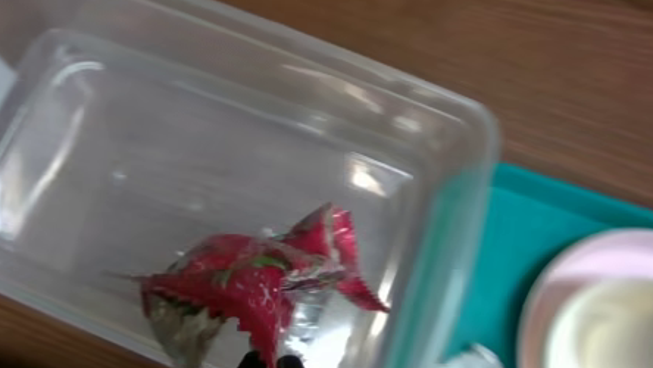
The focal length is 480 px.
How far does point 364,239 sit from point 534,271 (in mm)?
123

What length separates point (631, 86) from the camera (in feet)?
1.344

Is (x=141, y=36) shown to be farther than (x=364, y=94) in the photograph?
Yes

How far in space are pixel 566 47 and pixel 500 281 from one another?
20.2cm

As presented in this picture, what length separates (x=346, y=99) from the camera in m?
0.310

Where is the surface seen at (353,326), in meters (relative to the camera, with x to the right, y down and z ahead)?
(0.018, 0.096, 0.325)

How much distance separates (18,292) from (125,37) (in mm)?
191

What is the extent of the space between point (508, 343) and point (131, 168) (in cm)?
29.2

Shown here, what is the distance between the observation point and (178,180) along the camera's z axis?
13.32 inches

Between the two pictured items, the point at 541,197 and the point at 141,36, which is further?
the point at 541,197

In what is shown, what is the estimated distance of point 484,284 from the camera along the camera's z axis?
1.135ft

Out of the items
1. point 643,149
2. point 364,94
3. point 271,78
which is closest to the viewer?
point 364,94

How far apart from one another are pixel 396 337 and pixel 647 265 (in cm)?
18.6

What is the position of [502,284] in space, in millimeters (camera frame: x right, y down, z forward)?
(122, 71, 348)

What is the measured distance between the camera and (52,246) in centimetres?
31.3

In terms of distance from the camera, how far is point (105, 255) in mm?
317

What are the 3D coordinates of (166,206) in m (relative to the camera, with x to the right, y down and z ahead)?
(-0.115, 0.016, 0.332)

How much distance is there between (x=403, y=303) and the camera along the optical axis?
0.328 metres

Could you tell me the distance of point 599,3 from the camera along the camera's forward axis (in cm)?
42.6

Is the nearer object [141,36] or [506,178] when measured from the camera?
[141,36]

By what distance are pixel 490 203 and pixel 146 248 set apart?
0.819 ft

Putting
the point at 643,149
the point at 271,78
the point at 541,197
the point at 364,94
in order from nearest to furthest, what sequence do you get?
the point at 364,94 → the point at 271,78 → the point at 541,197 → the point at 643,149

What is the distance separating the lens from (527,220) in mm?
363
